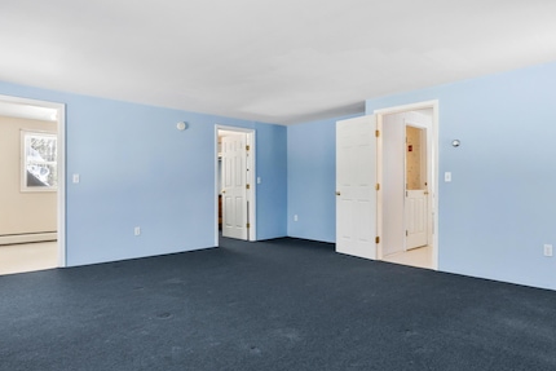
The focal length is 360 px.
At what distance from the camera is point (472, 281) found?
4.12 meters

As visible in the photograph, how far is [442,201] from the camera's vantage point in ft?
15.1

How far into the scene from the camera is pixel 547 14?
2.79 m

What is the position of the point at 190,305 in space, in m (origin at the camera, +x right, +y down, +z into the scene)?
(-0.79, 1.09, 3.21)

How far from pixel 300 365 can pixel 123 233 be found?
3917 millimetres

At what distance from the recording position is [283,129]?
755 centimetres

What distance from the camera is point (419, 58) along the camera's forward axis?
12.0 ft

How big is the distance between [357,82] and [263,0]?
220cm

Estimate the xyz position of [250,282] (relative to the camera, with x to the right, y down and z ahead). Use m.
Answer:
(-0.32, 1.09, 4.00)

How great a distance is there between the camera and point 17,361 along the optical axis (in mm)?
2158

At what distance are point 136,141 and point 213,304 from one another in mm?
3162

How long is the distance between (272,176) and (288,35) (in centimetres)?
437

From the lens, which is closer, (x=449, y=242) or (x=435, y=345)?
(x=435, y=345)

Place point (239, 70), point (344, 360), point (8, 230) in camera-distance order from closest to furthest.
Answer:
point (344, 360)
point (239, 70)
point (8, 230)

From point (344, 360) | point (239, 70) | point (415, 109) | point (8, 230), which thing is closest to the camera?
point (344, 360)

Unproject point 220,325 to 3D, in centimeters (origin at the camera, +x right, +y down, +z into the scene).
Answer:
(-45, 109, 276)

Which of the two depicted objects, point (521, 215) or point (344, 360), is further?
point (521, 215)

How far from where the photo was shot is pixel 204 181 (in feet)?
20.3

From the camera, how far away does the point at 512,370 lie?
2.12 meters

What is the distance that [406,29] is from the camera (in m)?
2.99

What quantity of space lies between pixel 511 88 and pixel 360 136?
199 centimetres

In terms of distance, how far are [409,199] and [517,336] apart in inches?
146

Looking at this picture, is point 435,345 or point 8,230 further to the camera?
point 8,230
